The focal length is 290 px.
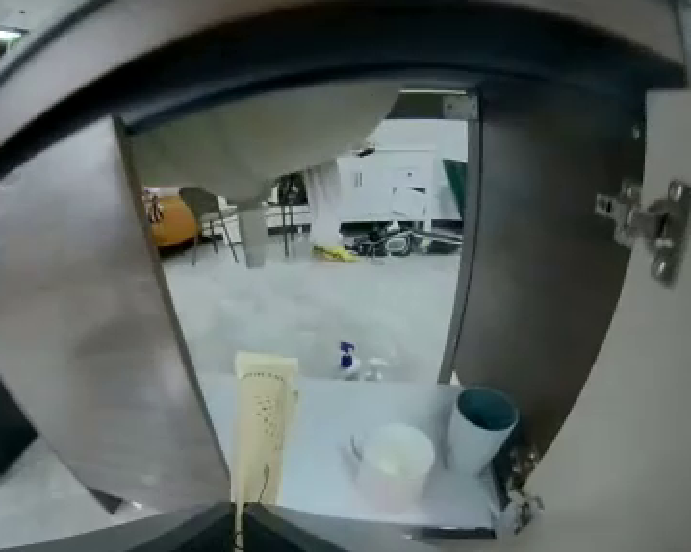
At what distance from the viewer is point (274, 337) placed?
1.155 metres

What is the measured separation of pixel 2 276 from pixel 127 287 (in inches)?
6.69

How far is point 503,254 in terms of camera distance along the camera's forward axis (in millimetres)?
455

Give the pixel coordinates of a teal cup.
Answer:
(478, 427)

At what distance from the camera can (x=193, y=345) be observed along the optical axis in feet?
3.592

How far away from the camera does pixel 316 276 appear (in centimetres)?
183.9

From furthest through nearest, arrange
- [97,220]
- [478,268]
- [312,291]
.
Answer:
[312,291] > [478,268] > [97,220]

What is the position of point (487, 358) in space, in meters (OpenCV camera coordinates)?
(0.247, 0.127, 0.490)

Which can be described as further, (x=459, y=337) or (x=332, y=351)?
(x=332, y=351)

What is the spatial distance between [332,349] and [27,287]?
0.986m

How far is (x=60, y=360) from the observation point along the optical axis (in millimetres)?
204

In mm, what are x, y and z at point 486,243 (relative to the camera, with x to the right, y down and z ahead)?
(238, -61, 518)

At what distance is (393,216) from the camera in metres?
2.755

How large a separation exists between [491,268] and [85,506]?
978 millimetres

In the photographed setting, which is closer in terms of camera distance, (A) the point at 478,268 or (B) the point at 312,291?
(A) the point at 478,268

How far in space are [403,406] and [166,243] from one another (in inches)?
117.68

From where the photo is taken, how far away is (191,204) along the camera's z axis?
6.967ft

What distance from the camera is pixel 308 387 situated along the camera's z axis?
518mm

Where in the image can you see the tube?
(262, 420)

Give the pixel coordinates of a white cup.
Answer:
(393,458)
